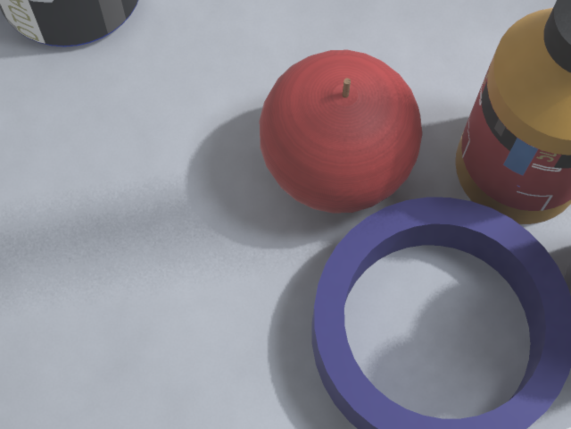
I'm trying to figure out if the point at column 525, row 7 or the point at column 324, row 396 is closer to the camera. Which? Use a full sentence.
In this photo, of the point at column 525, row 7 and the point at column 324, row 396, the one closer to the camera is the point at column 324, row 396.
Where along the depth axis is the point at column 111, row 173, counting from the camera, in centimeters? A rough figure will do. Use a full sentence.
The camera is separated from the point at column 111, row 173 by 42 cm.
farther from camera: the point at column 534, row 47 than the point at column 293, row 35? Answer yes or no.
No
